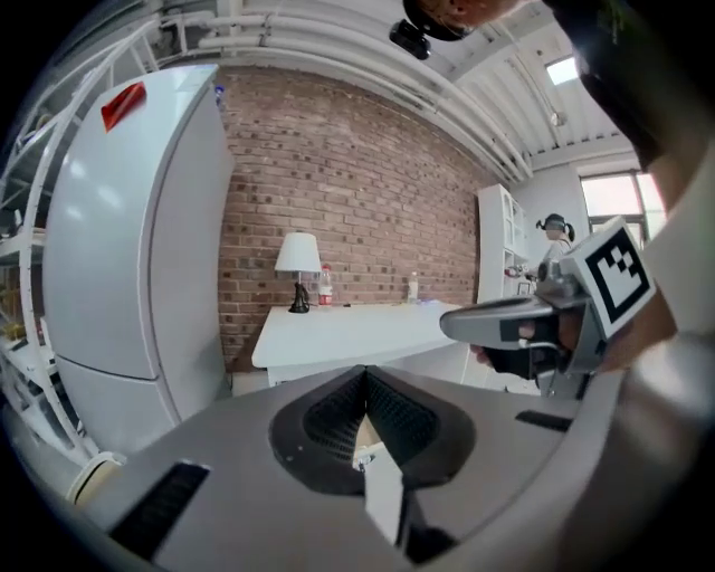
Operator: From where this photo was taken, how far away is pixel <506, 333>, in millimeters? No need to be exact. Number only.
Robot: 112
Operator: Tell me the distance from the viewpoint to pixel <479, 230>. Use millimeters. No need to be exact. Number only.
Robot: 1569
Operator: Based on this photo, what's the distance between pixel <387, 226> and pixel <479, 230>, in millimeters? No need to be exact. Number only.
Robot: 1235
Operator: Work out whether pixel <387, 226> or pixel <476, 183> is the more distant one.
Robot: pixel <476, 183>
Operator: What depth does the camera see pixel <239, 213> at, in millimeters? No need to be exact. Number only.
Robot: 727
